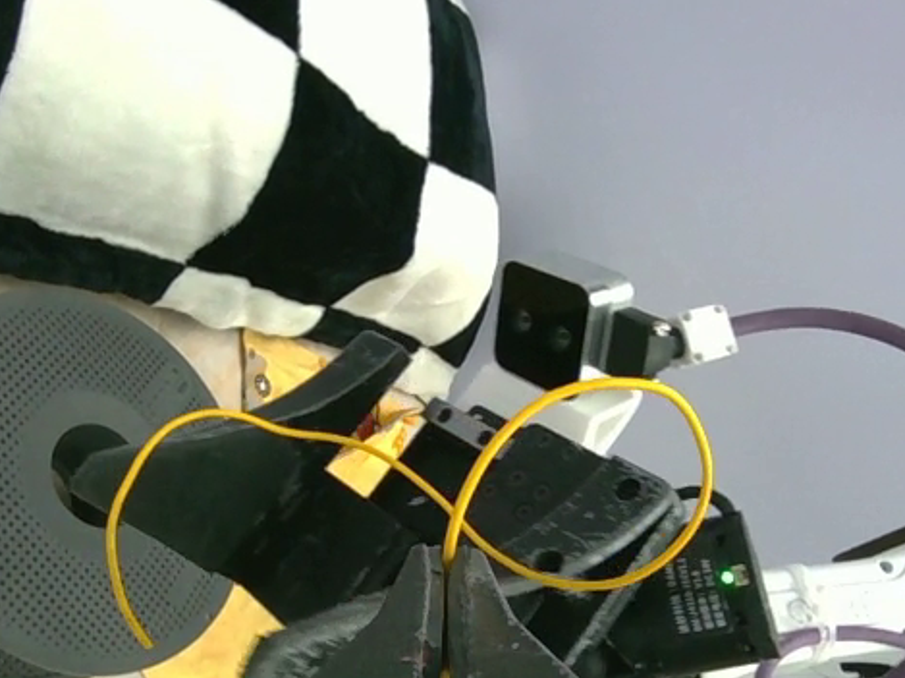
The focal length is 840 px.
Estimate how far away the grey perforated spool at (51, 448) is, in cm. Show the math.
Physical size: about 19.0 cm
Opposite edges: (37, 291), (73, 673)
Size in pixels = sqrt((73 - 37)^2 + (673 - 291)^2) = 384 px
Distance = focal length * physical size / size in pixels = 840 * 19.0 / 384 = 41.6 cm
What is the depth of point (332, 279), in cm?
59.1
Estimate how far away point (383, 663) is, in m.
0.089
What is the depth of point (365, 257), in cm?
58.5
